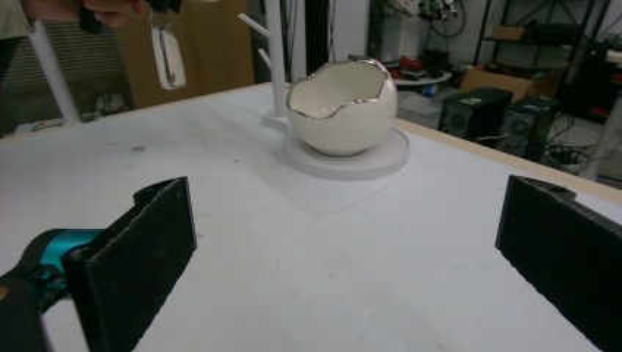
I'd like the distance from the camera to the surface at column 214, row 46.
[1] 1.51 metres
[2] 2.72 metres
1
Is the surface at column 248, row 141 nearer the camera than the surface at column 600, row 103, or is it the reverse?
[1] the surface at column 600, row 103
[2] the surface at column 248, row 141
2
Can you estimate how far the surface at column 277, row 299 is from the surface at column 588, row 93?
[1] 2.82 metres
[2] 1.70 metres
1
